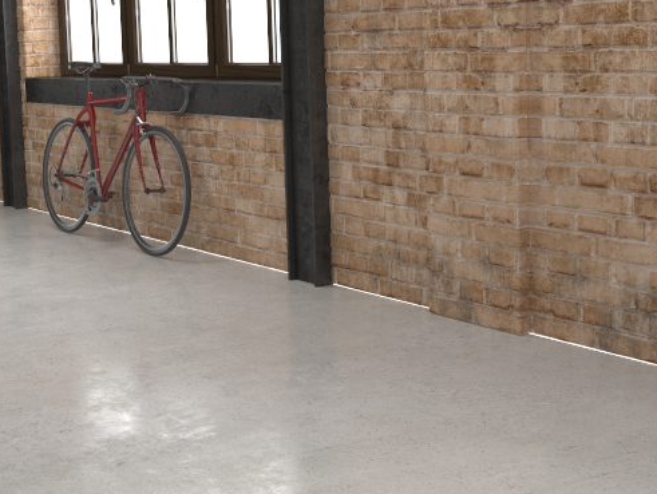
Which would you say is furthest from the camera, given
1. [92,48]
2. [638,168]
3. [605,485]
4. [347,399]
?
[92,48]

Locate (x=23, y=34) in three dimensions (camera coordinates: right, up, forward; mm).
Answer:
(-2085, 1452, 7882)

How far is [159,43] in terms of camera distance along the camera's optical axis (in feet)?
22.9

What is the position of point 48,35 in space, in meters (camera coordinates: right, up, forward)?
(-1.93, 1.46, 7.97)

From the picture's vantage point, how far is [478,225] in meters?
4.67

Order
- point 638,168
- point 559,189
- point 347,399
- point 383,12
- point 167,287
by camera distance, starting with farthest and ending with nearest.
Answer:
point 167,287
point 383,12
point 559,189
point 638,168
point 347,399

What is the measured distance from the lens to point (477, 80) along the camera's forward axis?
15.0 feet

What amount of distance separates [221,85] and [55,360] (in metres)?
2.14

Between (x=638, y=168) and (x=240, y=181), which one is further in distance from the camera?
(x=240, y=181)

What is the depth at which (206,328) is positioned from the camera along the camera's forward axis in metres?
4.78

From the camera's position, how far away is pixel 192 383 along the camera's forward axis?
4.05m

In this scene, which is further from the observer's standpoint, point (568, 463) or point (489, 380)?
point (489, 380)

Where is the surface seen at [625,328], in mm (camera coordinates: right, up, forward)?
(1018, -275, 4274)

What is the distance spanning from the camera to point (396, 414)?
372 cm

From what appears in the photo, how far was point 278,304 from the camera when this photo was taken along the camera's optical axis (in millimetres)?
5166

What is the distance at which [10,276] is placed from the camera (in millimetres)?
5858

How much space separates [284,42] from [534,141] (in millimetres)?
1474

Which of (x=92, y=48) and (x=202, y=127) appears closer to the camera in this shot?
(x=202, y=127)

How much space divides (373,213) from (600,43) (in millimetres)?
1414

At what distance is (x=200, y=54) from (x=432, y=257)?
2384mm

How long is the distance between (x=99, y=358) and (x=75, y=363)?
0.33 feet

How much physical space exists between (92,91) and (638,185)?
397 cm

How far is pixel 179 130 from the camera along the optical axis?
6422 mm
